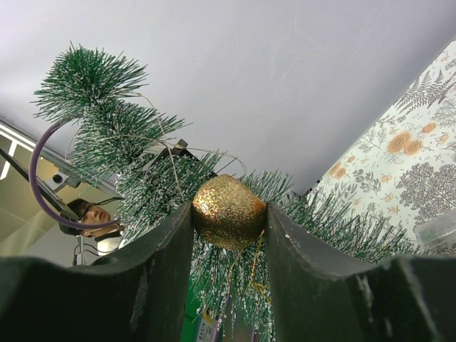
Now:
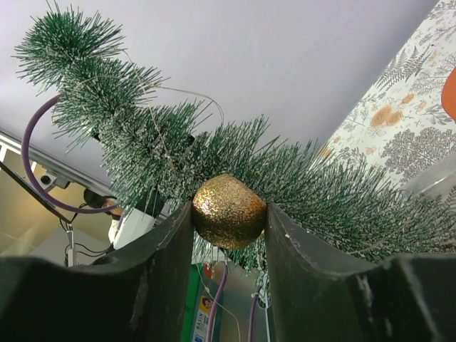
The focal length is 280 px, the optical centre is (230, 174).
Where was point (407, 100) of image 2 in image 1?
[428, 129]
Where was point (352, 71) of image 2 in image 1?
[371, 87]
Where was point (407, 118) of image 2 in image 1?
[426, 150]
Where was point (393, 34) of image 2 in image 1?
[418, 52]
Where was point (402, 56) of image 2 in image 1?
[426, 79]
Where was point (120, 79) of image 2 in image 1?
moved
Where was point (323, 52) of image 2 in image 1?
[342, 66]
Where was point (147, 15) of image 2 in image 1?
[165, 21]
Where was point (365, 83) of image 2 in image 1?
[384, 100]
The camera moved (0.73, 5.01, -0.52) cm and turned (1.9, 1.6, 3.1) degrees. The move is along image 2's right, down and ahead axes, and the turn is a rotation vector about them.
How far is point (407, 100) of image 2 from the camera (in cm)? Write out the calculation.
In image 1: (428, 129)
Lens distortion: small
Without the rotation = (428, 129) rotated by (-1.9, -1.6, -3.1) degrees = (413, 129)
Shift in y = 129 − 100 = 29 px
Pixels from centre = 129 − 174 = -45 px
Depth = (focal length × move down − pixels from centre × move ahead) ÷ shift = (280 × 5.01 − (-45) × (-0.52)) ÷ 29 = (1402.8 − 23.4) ÷ 29 = 1379.4 ÷ 29 = 47.6 cm
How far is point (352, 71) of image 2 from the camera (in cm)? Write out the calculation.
In image 1: (371, 87)
Lens distortion: small
Without the rotation = (371, 87) rotated by (-1.9, -1.6, -3.1) degrees = (355, 91)
Shift in y = 91 − 71 = 20 px
Pixels from centre = 91 − 174 = -83 px
Depth = (focal length × move down − pixels from centre × move ahead) ÷ shift = (280 × 5.01 − (-83) × (-0.52)) ÷ 20 = (1402.8 − 43.16) ÷ 20 = 1359.64 ÷ 20 = 68.0 cm
